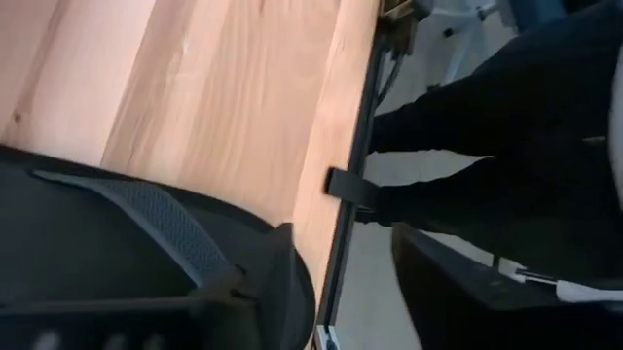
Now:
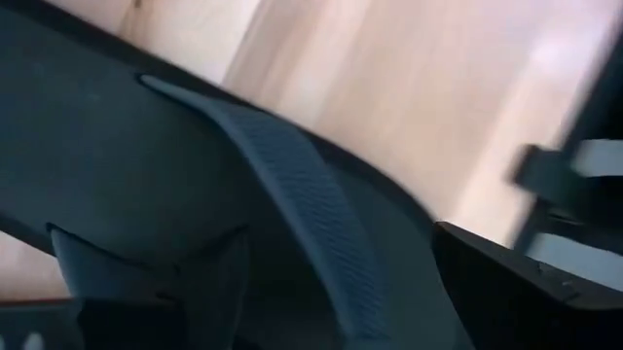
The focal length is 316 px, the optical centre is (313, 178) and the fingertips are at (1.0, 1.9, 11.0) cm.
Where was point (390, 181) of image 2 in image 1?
[239, 209]
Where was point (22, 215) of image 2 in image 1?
out of view
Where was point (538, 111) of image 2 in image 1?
[330, 145]
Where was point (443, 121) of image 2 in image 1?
[268, 163]
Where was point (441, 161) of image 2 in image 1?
[273, 189]
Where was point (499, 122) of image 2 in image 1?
[307, 157]
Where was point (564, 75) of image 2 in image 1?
[344, 117]
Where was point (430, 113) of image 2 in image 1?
[258, 159]
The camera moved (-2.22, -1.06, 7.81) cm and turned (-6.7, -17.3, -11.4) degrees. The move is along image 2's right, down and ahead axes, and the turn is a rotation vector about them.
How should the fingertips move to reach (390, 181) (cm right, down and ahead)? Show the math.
Match in image 1: (239, 209)
Lens distortion: small
With the camera's turn undone = (239, 209) rotated by (6.7, 17.3, 11.4) degrees = (334, 166)
Parallax in x = 334 - 390 = -56 px
Pixels from centre = 334 - 313 = 21 px
Depth = (focal length * move right - pixels from centre * move ahead) / parallax = (316 * (-2.22) - 21 * 7.81) / (-56) = (-701.52 - 164.01) / (-56) = -865.53 / (-56) = 15.5 cm
Right of the camera = (x - centre x) * depth / focal length = (390 - 313) * 15.5 / 316 = 3.8 cm
Down from the camera = (y - centre y) * depth / focal length = (181 - 178) * 15.5 / 316 = 0.1 cm
Offset = (right, down, depth) - fingertips = (3.8, 0.1, 15.5) - (1.0, 1.9, 11.0) = (2.8, -1.8, 4.5) cm
Between the fingers? no
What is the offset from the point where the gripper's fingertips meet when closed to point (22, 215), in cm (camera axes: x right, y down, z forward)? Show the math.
Match in image 1: out of view, so can't triangulate
Estimated depth ~ 11.8 cm
Right of the camera = (x - centre x) * depth / focal length = (22 - 313) * 11.8 / 316 = -10.9 cm
Down from the camera = (y - centre y) * depth / focal length = (215 - 178) * 11.8 / 316 = 1.4 cm
Offset = (right, down, depth) - fingertips = (-10.9, 1.4, 11.8) - (1.0, 1.9, 11.0) = (-11.9, -0.5, 0.8) cm
Between the fingers? no
